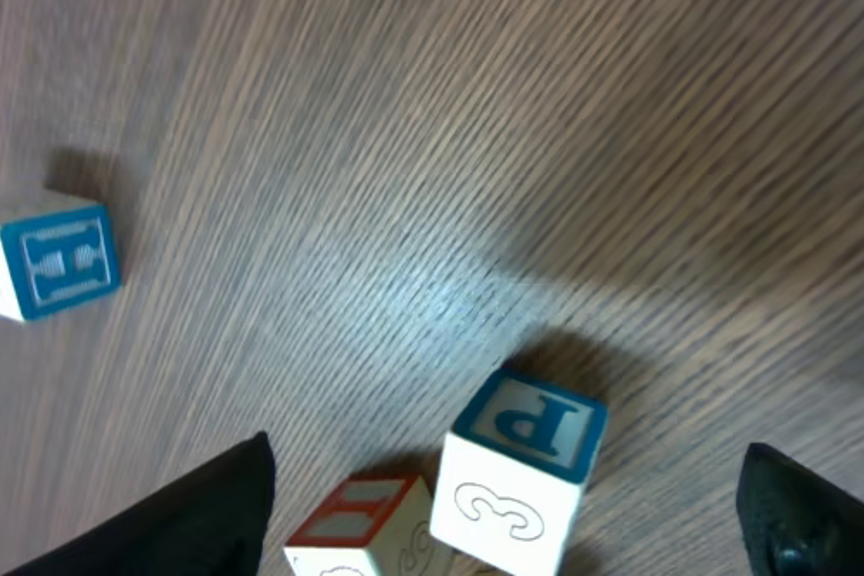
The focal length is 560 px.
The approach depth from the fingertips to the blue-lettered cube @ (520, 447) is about 0.017 meters.
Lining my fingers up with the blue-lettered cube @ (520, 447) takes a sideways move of 0.003 meters right.
